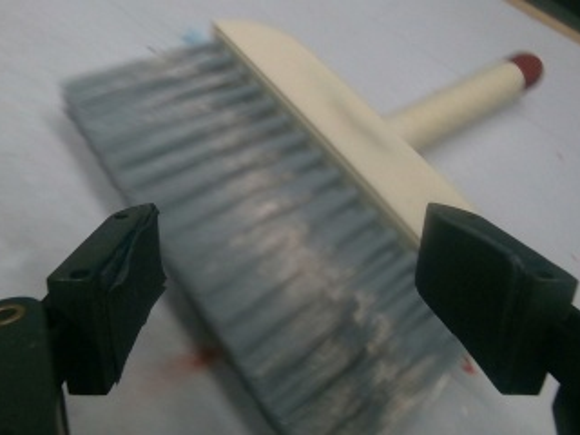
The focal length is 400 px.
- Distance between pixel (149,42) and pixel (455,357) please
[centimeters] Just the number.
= 17.8
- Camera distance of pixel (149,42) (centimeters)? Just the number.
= 17.5
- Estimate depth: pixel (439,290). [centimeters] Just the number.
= 9.3
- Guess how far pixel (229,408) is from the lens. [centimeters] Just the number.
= 10.6
